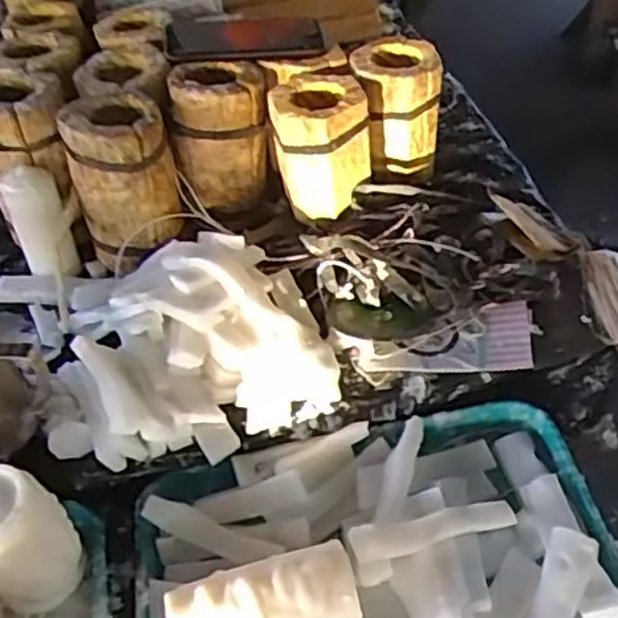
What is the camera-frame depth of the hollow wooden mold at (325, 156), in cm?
74.7
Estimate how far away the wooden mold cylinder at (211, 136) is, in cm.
76.8
